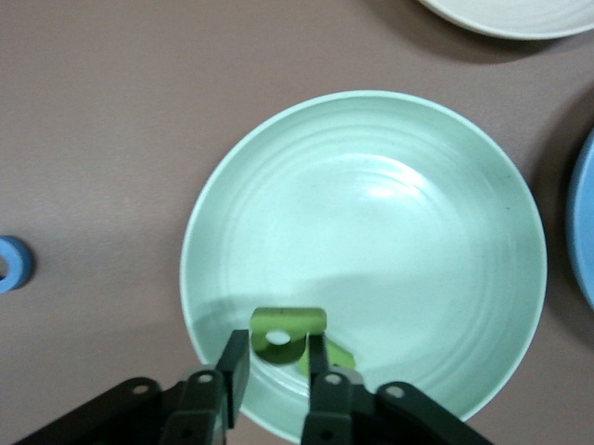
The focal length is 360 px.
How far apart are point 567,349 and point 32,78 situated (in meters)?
0.36

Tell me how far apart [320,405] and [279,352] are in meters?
0.06

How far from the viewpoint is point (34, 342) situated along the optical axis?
214 mm

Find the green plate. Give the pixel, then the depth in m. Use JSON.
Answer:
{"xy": [418, 232], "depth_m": 0.212}

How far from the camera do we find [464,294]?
0.705ft

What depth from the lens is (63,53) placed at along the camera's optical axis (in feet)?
0.66

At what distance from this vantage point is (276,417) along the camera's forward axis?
199mm

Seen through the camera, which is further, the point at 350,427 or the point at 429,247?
the point at 429,247

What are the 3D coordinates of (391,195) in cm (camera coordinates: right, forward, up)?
(5.3, 21.0, 1.8)

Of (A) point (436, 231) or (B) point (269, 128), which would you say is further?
(A) point (436, 231)

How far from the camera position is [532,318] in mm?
199

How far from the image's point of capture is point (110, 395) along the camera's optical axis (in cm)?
10.6

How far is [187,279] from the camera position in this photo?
18.7 cm

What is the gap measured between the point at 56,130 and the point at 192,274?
117 millimetres

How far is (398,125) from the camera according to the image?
7.67 inches

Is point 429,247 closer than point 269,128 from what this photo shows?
No

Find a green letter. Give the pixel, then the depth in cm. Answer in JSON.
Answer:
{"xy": [289, 332], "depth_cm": 15.6}

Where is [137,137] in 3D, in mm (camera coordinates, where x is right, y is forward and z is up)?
(-94, 207, 51)

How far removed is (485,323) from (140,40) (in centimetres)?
25.8
